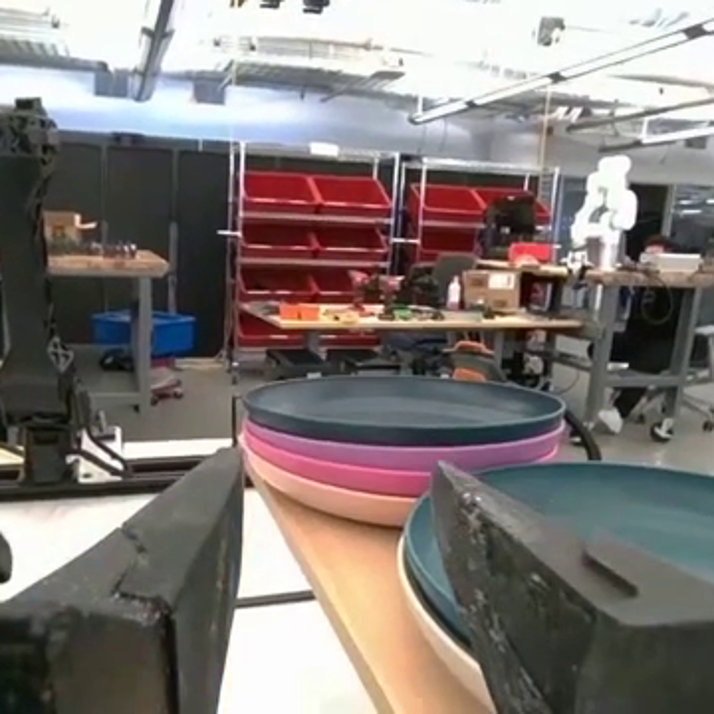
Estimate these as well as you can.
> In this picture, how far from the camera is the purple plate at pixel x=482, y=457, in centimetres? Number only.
31.9
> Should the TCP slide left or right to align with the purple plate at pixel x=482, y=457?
right
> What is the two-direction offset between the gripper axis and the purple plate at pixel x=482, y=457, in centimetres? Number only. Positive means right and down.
9.7, 10.1
